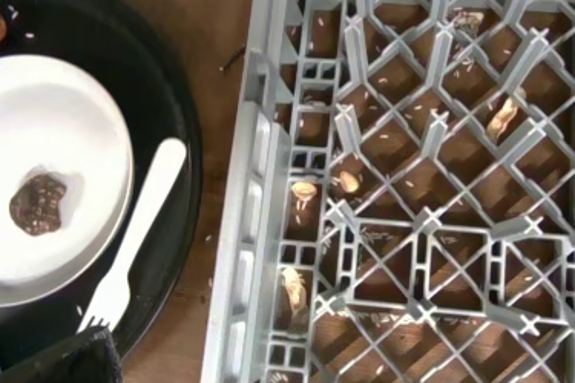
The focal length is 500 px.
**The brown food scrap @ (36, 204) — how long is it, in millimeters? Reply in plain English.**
The estimate for the length of the brown food scrap @ (36, 204) is 44mm.

